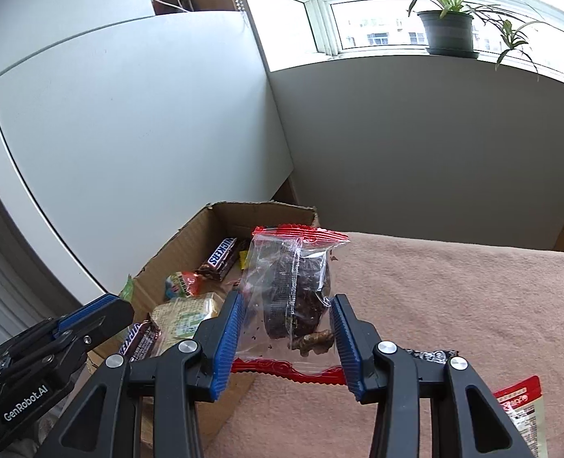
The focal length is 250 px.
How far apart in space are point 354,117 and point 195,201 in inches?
17.51

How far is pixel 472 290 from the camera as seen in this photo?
187 mm

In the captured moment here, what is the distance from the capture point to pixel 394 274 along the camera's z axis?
23.3 centimetres

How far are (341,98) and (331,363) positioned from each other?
0.629m

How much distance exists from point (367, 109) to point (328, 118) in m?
0.111

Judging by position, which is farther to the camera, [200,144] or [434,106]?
[434,106]

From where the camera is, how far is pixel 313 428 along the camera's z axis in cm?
14.3

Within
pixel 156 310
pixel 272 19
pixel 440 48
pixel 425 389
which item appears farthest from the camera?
pixel 272 19

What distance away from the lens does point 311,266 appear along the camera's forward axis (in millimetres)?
98

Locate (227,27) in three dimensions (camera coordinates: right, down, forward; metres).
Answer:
(-0.128, -0.475, 0.435)

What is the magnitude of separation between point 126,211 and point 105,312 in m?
0.260

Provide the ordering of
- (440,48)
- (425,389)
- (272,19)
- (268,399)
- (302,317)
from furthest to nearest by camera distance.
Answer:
(272,19) > (440,48) > (268,399) > (302,317) > (425,389)

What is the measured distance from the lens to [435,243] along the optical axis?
0.803 feet

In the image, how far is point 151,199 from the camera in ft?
1.163

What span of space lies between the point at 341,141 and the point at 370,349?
0.656 meters

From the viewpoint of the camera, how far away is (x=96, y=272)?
0.892 feet

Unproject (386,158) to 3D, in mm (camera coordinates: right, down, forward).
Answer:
(283, -192, 617)

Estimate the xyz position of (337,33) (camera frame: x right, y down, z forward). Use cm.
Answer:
(28.5, -102.1, 98.2)

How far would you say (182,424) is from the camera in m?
0.041

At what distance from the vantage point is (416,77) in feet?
1.464

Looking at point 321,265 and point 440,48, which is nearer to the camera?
point 321,265

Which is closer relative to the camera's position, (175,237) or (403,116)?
(175,237)

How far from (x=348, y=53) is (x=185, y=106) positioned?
1067 mm
